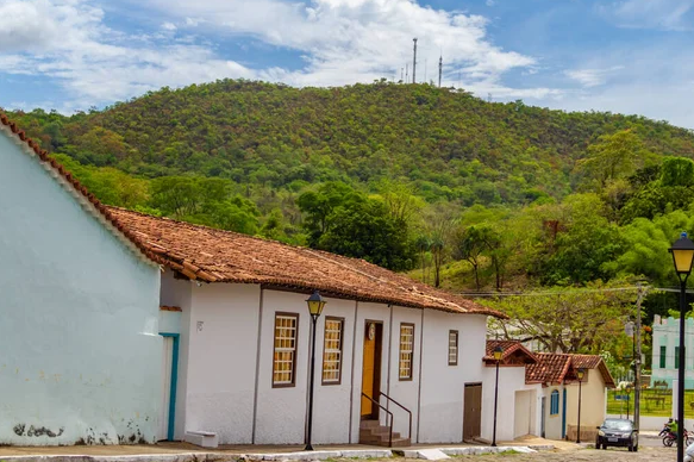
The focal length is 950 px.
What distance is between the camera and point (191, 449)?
14.4m

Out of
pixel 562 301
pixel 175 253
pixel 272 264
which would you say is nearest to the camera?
pixel 175 253

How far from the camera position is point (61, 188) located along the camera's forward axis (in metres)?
13.1

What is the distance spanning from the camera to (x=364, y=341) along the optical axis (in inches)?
861

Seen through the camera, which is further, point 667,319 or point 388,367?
point 667,319

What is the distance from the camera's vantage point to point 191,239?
18319 millimetres

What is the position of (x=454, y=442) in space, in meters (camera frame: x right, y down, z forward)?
(3.09, 6.10, 27.46)

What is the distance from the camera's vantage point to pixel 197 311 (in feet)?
51.3

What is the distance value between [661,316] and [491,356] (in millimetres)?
44709

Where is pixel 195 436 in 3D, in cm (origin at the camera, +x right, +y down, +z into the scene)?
(-241, 328, 1517)

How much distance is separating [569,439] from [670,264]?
121ft

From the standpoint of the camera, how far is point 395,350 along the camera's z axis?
23238 millimetres

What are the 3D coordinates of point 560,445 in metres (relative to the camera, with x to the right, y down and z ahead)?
(7.16, 7.22, 32.01)

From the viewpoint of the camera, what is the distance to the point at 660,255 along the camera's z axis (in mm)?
71011

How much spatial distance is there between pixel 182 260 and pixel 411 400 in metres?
10.8

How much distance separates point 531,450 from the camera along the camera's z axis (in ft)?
87.9

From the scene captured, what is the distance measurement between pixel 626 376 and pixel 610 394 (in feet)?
18.5

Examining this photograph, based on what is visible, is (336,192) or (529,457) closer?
(529,457)

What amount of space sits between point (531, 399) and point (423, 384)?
11.2 meters

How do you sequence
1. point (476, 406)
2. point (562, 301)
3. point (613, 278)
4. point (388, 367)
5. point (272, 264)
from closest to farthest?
point (272, 264), point (388, 367), point (476, 406), point (562, 301), point (613, 278)

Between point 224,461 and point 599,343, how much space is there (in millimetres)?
44263

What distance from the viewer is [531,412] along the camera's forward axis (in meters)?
34.8

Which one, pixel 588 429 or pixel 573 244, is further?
pixel 573 244
